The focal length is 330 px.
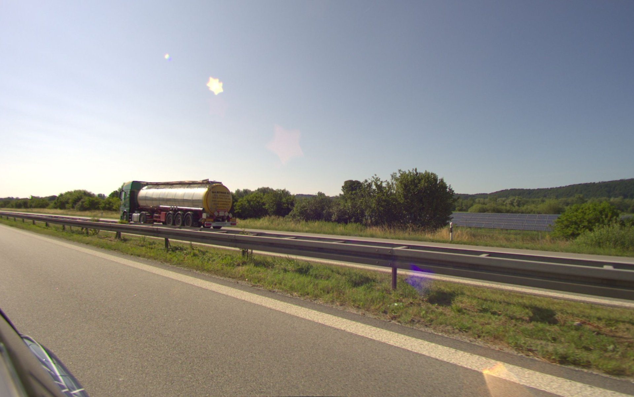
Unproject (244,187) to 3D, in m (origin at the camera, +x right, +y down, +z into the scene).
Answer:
(-4.37, -0.64, 21.25)

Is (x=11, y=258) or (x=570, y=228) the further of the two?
(x=570, y=228)

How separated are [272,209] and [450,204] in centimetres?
2057

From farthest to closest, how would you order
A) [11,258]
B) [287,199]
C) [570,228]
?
[287,199], [570,228], [11,258]

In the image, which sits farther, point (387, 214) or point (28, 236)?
point (387, 214)

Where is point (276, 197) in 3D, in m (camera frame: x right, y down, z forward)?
(-4.35, -0.04, 39.74)

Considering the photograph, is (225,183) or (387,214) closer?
(225,183)

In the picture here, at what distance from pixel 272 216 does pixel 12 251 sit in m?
30.0

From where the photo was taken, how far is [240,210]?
20.6 meters

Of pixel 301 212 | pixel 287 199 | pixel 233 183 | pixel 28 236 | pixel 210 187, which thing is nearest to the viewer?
pixel 28 236

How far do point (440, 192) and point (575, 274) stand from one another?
2340 cm

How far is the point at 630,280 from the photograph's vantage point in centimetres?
342

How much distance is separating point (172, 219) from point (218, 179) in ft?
21.9

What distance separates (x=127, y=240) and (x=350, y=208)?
21591mm

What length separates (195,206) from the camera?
73.0 feet

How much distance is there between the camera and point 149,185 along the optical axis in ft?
92.5

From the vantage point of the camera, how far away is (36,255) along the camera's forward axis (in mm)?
9637

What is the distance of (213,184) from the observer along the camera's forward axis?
2215 cm

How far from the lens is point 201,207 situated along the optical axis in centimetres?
2168

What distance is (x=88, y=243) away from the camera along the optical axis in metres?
12.4

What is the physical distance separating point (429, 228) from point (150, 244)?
2368cm

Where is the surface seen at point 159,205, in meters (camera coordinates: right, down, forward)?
(-11.80, 0.59, 25.47)

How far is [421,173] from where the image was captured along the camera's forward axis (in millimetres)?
26985
